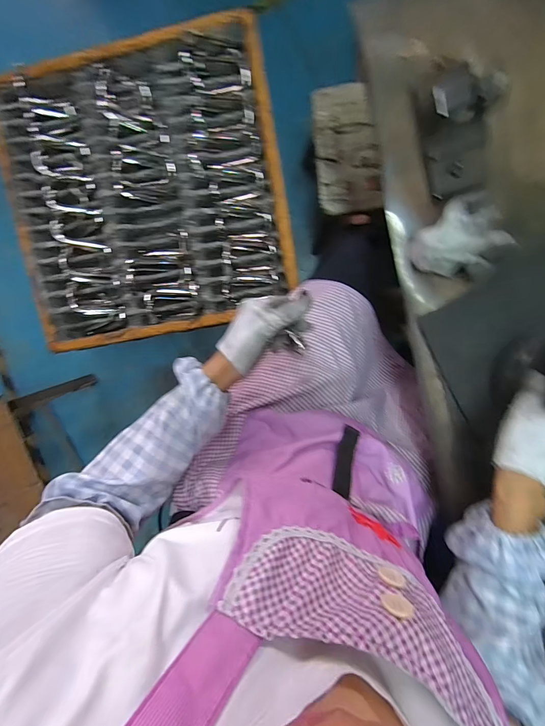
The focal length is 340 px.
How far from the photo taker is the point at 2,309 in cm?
141.4

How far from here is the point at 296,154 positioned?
1.17 meters

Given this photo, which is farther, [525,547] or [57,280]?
[57,280]

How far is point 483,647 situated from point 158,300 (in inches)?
28.07

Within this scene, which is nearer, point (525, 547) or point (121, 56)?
point (525, 547)

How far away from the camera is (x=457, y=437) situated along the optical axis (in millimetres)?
438

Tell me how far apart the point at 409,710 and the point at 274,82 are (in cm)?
137.9

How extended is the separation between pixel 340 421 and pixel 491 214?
287mm

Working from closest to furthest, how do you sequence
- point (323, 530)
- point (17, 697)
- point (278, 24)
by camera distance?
point (17, 697) → point (323, 530) → point (278, 24)

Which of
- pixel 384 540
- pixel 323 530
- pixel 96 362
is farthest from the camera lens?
pixel 96 362

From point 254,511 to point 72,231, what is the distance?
0.72 m

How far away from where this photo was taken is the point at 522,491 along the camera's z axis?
337mm

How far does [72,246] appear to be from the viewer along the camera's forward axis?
0.71 metres

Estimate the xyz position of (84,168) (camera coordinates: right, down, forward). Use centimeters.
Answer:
(-38.4, -39.8, 69.0)

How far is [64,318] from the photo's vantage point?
29.27 inches

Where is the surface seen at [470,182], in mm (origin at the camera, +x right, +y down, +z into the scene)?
(224, -204, 381)

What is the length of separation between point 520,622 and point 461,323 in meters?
0.33

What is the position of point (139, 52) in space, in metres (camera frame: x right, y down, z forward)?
(-0.255, -0.595, 0.646)

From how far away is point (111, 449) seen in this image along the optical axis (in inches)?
14.95

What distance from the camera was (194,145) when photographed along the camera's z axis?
2.085ft

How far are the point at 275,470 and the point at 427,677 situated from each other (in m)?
0.23

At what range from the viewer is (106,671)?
158 mm
